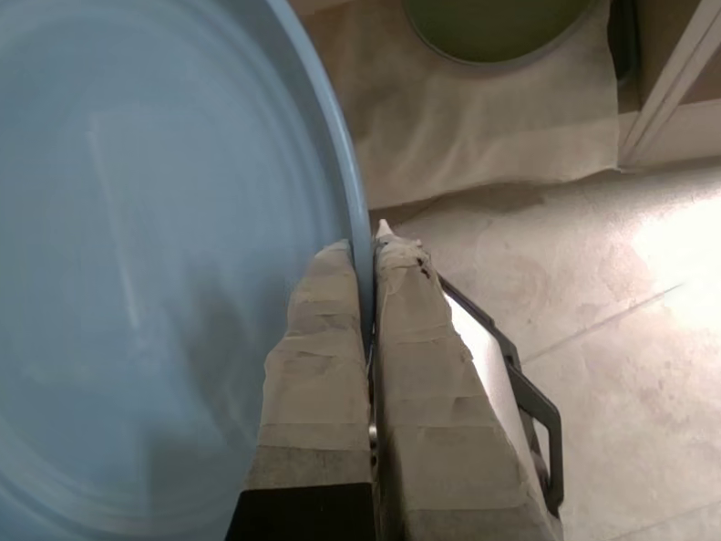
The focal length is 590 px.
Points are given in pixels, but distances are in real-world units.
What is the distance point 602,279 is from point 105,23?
990 millimetres

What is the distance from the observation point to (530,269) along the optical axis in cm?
105.7

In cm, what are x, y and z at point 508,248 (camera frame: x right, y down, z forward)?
(26.2, -3.8, 107.1)

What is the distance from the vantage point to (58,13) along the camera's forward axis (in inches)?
6.08

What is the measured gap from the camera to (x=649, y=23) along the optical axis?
1.742 ft

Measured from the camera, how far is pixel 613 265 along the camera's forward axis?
1.012m

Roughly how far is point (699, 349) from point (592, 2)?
25.60 inches

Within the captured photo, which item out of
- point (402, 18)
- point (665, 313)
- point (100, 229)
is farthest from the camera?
point (665, 313)

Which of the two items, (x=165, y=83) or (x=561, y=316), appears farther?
(x=561, y=316)

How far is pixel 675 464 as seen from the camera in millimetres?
976

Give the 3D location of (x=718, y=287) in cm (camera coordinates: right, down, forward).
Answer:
(56.4, 2.8, 96.2)

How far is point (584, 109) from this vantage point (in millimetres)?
631

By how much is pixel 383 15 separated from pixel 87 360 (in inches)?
22.02

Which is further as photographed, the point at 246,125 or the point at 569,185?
the point at 569,185

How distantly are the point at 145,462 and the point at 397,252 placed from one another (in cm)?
11.4

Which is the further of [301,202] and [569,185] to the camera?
[569,185]

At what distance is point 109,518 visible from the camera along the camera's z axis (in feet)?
0.577

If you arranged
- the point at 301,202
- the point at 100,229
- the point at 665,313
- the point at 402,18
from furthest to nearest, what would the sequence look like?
the point at 665,313
the point at 402,18
the point at 100,229
the point at 301,202

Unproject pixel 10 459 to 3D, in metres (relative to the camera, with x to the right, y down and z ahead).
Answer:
(-0.116, 0.062, 0.183)

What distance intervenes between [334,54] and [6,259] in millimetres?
545

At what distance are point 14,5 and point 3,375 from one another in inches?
4.54

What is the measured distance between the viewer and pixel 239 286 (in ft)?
0.528

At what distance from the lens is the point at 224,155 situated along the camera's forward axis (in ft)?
0.507
